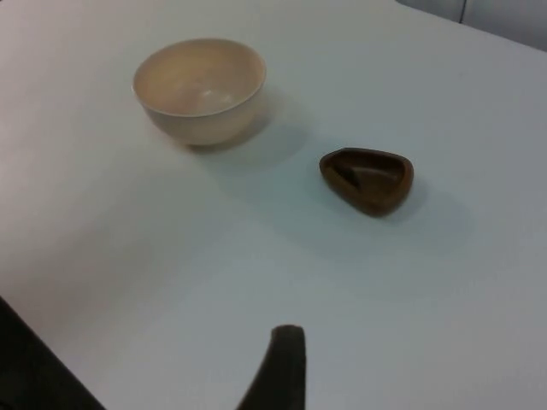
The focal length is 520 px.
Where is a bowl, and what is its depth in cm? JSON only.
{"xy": [197, 87], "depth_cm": 63.5}
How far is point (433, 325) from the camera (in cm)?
43.1
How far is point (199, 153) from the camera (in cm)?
58.6
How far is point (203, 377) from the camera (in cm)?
41.2
